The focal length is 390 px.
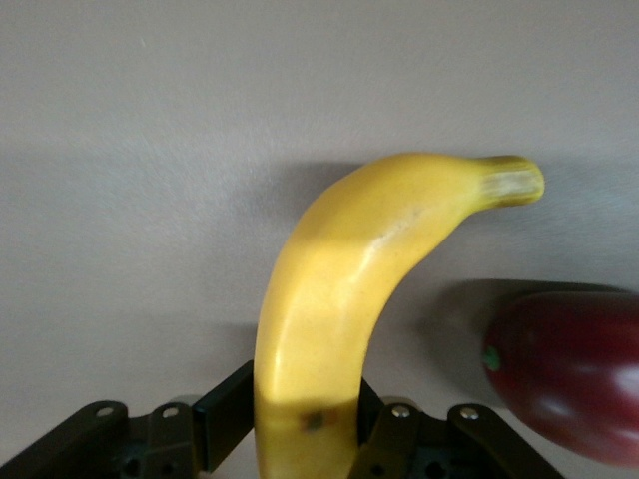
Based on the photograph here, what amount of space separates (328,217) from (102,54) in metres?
0.14

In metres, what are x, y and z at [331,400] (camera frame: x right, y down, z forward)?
(0.003, 0.048, 0.117)

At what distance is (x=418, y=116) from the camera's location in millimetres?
171

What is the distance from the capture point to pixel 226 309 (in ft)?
0.62

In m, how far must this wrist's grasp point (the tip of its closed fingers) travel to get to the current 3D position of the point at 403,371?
0.06

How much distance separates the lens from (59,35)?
0.17m

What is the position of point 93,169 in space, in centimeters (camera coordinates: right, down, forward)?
(-10.9, -3.5, 18.2)

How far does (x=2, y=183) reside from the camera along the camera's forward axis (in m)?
0.18

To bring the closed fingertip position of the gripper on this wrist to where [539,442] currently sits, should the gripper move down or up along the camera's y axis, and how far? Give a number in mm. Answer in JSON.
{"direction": "down", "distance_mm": 36}

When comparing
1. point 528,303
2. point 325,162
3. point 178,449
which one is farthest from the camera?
point 325,162

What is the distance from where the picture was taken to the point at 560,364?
0.14m

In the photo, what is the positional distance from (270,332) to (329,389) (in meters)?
0.03

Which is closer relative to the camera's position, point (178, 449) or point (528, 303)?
point (178, 449)

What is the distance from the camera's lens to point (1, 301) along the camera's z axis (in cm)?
19.4

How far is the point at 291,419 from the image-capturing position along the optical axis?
11.6cm

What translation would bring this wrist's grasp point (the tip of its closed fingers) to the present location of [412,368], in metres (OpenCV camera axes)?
(0.054, -0.001, 0.024)

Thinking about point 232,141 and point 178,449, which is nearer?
point 178,449

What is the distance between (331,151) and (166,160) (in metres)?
0.08

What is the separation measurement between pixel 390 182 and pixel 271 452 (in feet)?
0.30

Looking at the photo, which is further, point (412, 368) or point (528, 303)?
point (412, 368)

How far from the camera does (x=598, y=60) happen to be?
16.5cm

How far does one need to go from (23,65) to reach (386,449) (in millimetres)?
219

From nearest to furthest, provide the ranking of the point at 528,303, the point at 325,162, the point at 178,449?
the point at 178,449, the point at 528,303, the point at 325,162

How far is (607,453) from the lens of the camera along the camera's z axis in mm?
138

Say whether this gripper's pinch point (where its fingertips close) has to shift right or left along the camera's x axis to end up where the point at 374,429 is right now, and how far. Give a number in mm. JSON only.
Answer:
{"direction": "right", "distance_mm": 24}

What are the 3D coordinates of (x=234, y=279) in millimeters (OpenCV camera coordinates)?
(-43, 17, 186)

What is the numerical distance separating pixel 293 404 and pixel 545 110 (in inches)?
6.30
